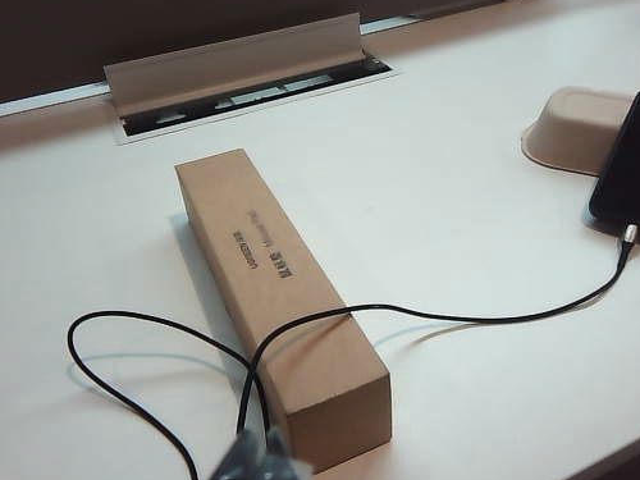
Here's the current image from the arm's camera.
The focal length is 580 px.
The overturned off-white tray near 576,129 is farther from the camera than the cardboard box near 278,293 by 19.2 centimetres.
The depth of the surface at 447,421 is 39.0 centimetres.
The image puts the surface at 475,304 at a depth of 46.9 centimetres.
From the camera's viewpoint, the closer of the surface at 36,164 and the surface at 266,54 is the surface at 36,164.
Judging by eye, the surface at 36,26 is 70.0 centimetres from the camera.
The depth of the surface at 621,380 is 40.7 centimetres.
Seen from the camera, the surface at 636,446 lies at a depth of 37.5 centimetres.
